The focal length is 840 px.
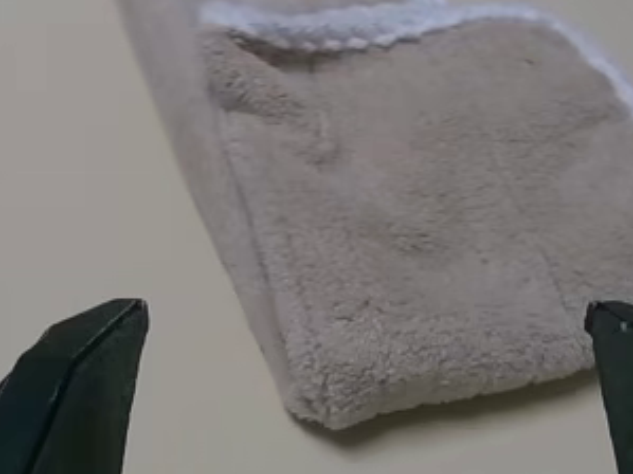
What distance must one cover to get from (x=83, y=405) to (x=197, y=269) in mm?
123

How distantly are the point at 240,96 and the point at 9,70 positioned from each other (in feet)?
0.268

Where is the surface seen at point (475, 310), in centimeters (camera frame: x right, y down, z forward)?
(3.9, 1.8, 20.5)

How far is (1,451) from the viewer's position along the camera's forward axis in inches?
3.21

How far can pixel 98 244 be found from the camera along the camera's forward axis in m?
0.219

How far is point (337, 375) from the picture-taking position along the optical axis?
0.189 meters

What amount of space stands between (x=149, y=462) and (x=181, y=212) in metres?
0.077

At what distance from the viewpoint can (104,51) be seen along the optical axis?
27.7 cm

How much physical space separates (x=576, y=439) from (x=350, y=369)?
0.058 metres

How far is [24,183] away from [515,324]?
138 millimetres

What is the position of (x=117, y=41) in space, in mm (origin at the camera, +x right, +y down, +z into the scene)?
(-68, -66, 282)

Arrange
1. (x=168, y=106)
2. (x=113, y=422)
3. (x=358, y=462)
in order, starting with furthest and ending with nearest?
(x=168, y=106) > (x=358, y=462) > (x=113, y=422)

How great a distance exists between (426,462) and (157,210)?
100mm

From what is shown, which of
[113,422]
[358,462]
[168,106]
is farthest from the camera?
[168,106]

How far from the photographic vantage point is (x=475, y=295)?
0.208 meters

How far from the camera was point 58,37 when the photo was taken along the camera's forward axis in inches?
10.97

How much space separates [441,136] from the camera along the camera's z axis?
236 millimetres

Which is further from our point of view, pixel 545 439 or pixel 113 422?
pixel 545 439

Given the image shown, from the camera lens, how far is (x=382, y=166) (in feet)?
0.750

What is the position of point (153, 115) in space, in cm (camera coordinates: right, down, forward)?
(-5.1, -3.8, 25.8)

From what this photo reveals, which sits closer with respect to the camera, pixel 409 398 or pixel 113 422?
pixel 113 422

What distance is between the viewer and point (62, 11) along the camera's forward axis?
28.9 cm
